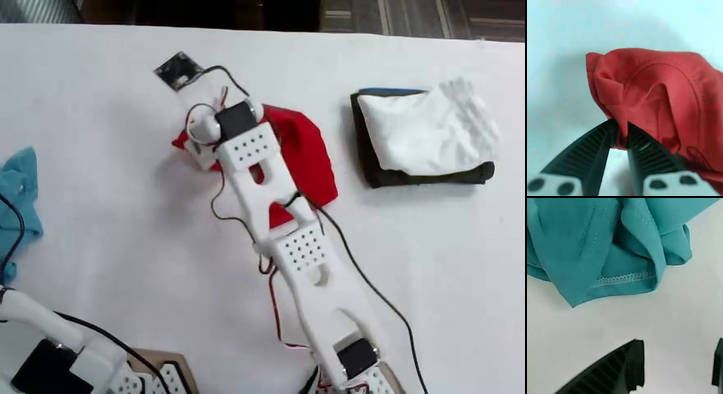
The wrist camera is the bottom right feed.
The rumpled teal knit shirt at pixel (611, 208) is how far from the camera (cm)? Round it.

About 19 centimeters

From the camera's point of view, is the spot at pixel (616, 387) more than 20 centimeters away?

No

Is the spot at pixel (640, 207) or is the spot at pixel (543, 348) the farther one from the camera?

The spot at pixel (543, 348)

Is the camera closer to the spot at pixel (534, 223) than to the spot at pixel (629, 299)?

Yes

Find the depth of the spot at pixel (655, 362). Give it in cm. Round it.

About 24 centimeters

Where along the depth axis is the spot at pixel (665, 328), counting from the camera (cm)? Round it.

About 23 centimeters

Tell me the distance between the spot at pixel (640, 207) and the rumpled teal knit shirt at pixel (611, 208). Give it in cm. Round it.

About 2 centimeters

